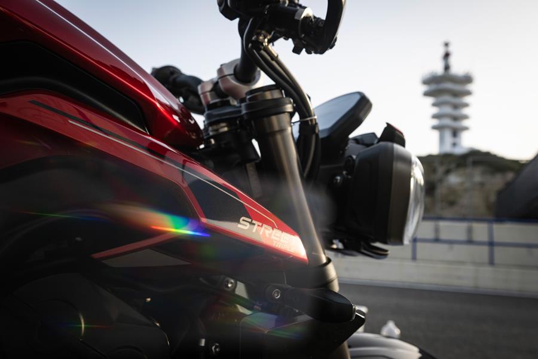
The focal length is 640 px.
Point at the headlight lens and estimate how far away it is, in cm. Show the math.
Position in the image: (415, 200)
Edges: (409, 242), (418, 158)
Size in pixels = √((418 - 409)² + (242 - 158)²) = 84 px
Actual size ≈ 14.2 cm
Distance from the camera = focal length × actual size / size in pixels = 640 × 14.2 / 84 = 108.2 cm
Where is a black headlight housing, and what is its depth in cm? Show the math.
Position in the image: (379, 192)
Edges: (382, 242), (385, 129)
Size in pixels = √((385 - 382)² + (242 - 129)²) = 113 px
Actual size ≈ 18.8 cm
Distance from the camera = focal length × actual size / size in pixels = 640 × 18.8 / 113 = 106.5 cm
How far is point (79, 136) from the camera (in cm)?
75.9
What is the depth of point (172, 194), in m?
0.811
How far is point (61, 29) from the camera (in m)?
0.783
